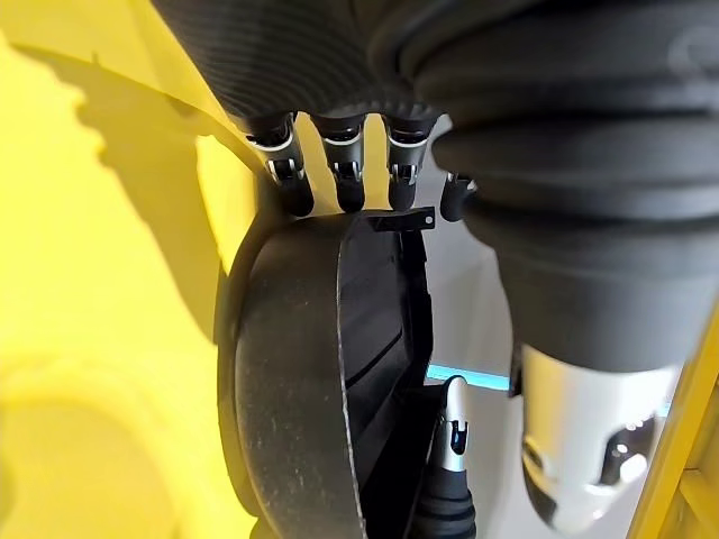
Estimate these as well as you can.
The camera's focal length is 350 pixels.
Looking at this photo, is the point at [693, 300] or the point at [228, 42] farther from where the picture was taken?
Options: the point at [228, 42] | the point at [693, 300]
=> the point at [228, 42]
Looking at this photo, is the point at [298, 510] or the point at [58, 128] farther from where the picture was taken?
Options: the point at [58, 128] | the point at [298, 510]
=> the point at [298, 510]
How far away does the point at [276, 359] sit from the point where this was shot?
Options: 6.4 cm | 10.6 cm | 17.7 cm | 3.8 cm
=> 10.6 cm
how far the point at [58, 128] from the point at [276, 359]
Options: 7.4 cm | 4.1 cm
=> 7.4 cm
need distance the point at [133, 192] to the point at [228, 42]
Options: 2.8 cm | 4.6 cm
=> 4.6 cm
